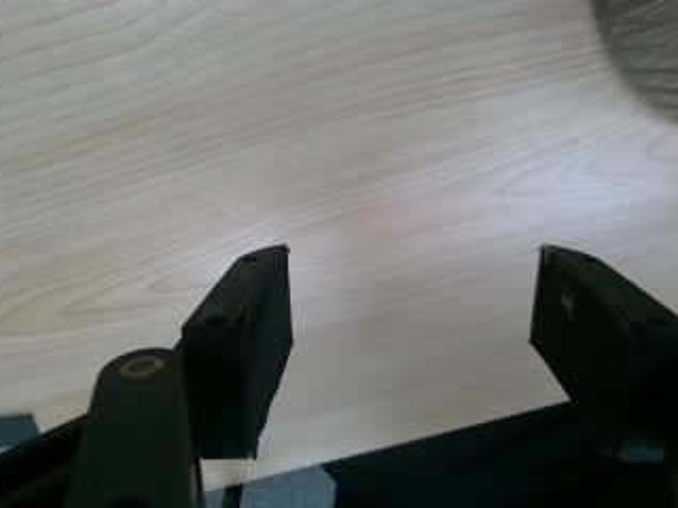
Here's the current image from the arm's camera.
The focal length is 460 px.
[request] Estimate the true distance between the spot at <346, 161> and the spot at <244, 403>. Report lengths in millimetres.
[reply] Around 166 mm.
[request] Give me the direct distance from the spot at <113, 49> to the spot at <520, 157>. Report lengths in millimetres.
[reply] Around 195 mm.
[request] Depth estimate for the spot at <126, 43>, please. Report lengths in millimetres.
[reply] Around 207 mm.
